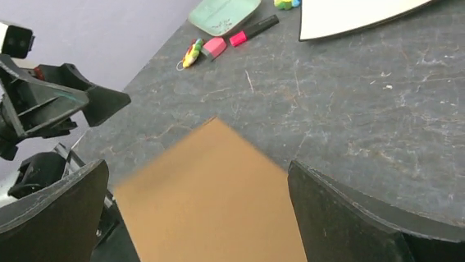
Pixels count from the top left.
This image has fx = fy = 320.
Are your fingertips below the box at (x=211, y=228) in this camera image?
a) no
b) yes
a
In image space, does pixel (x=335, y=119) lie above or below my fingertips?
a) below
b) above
b
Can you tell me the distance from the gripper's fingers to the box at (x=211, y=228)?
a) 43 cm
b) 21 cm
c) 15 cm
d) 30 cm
b
